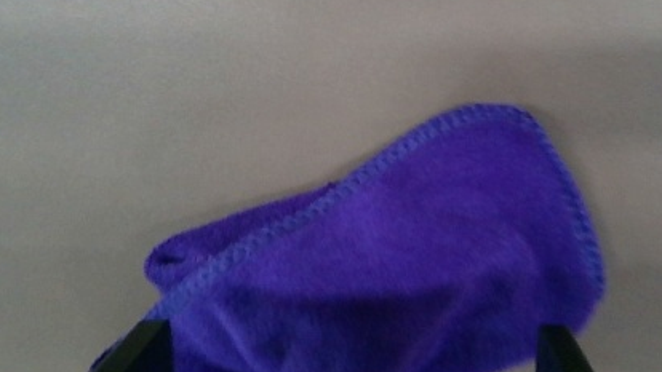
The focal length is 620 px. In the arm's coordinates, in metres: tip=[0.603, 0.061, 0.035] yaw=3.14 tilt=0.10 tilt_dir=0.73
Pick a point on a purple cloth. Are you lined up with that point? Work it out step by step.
Purple cloth: pixel (322, 308)
Where the gripper would land: (365, 319)
Gap right in the image ≈ -0.012 m
Gap up in the image ≈ 0.003 m
Image right, in the arm's axes = (cos(yaw), sin(yaw)) = (cos(3.14), sin(3.14)) = (-1.000, 0.002)
Image up, in the arm's axes = (-sin(yaw), cos(yaw)) = (-0.002, -1.000)
Move = gap right × image right + gap up × image up = -0.012 × (-1.000, 0.002) + 0.003 × (-0.002, -1.000) = (0.012, -0.003) m
New position = tip + move = (0.603, 0.061) + (0.012, -0.003) = (0.615, 0.058) m
Length of the move = √(0.012² + (-0.003)²) = 0.012 m
Lined up (within 0.02 m)? 0.012 < 0.02, so yes
